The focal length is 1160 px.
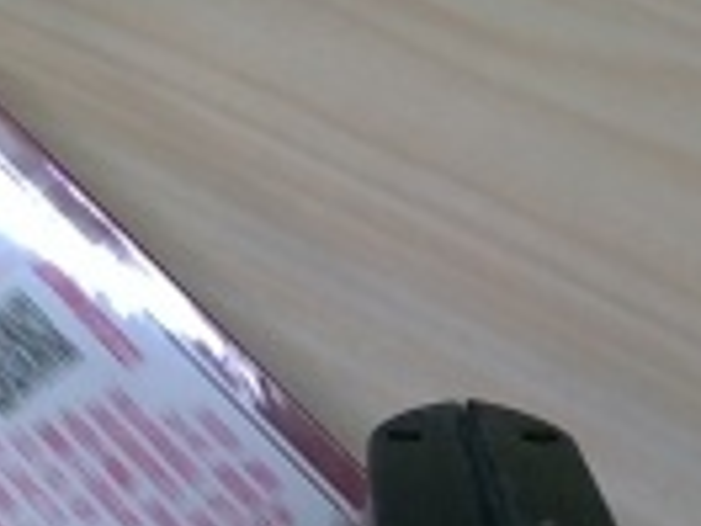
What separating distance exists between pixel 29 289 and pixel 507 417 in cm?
7.4

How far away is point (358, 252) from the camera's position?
0.541 feet

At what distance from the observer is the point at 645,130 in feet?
0.585

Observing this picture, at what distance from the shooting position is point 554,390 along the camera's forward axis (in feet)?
0.509

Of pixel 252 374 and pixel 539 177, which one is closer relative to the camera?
pixel 252 374

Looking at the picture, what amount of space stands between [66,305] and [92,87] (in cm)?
3.8

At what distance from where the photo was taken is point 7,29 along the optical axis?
0.184 metres

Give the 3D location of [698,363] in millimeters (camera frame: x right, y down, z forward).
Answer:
(48, 14, 158)

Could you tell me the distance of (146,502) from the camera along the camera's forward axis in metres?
0.144

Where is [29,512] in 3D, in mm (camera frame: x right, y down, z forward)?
(-40, 31, 142)

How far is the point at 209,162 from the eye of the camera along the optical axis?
17.2cm

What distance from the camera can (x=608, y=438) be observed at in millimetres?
152

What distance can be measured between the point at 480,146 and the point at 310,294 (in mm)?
36

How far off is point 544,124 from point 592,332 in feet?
0.116

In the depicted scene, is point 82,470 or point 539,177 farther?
point 539,177

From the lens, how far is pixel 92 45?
18.3 cm

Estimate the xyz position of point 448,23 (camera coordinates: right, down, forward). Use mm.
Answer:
(15, -37, 188)

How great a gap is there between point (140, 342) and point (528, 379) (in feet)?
0.172

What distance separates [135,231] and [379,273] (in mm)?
35

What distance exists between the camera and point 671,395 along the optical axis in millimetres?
155
